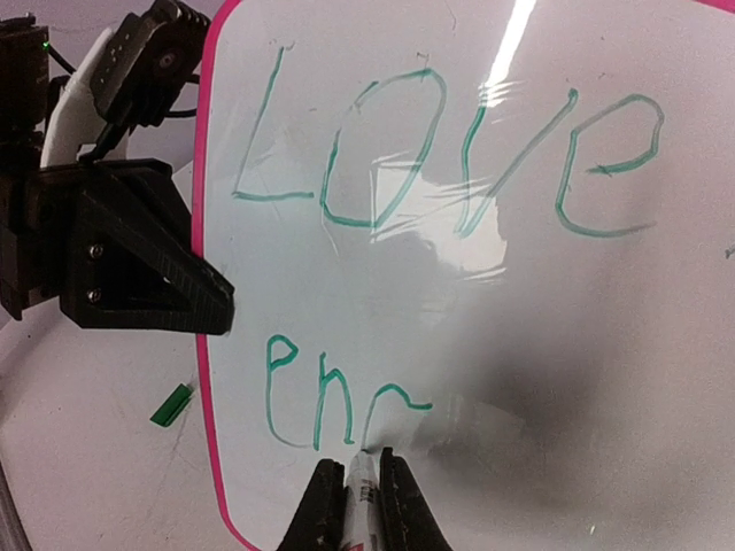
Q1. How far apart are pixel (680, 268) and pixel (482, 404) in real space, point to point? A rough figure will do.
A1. 0.07 m

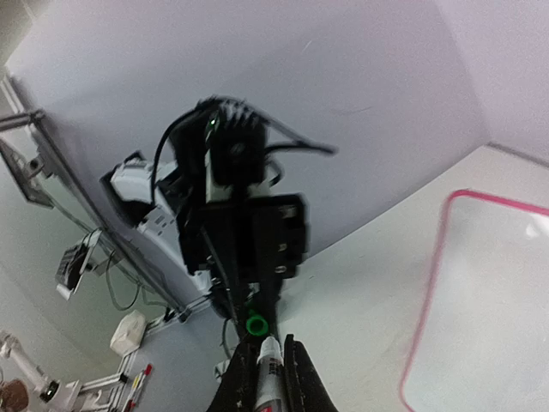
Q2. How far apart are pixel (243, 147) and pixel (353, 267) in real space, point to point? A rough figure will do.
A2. 0.53 m

